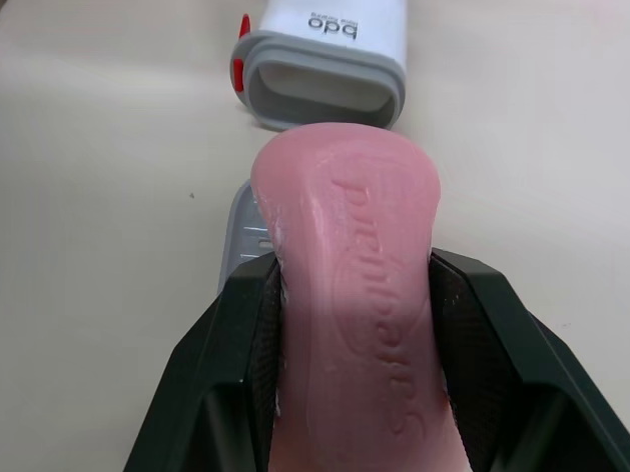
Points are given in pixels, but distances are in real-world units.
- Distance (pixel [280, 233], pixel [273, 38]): 10 centimeters.
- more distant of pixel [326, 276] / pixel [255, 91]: Pixel [255, 91].
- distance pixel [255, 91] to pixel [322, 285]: 11 centimeters.
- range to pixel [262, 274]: 8 centimeters.
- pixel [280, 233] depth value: 9 centimeters.
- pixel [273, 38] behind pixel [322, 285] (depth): 7 centimeters.
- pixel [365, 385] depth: 7 centimeters.
